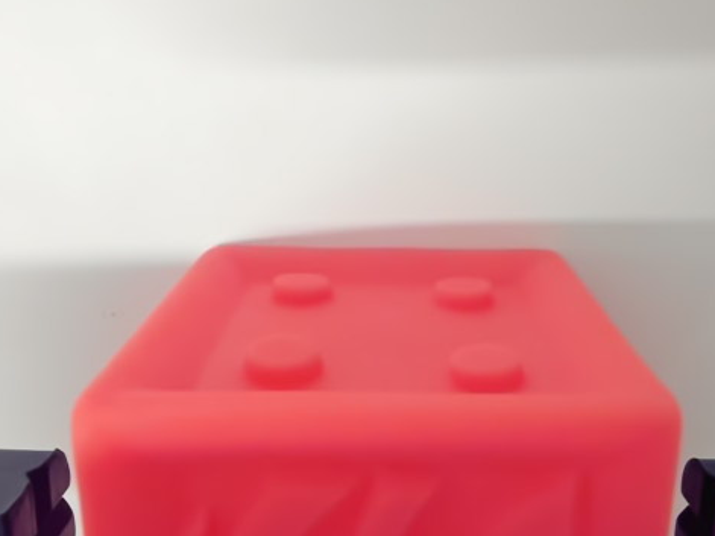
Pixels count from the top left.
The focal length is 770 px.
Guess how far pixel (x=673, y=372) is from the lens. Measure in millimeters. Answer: 120 mm
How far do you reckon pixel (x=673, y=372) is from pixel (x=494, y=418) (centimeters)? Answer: 6.5 cm
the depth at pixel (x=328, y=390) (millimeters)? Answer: 71 mm
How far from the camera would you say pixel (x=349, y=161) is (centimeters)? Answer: 11.3 cm
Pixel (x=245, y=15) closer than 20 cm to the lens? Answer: yes
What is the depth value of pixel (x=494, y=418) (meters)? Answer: 0.068 m
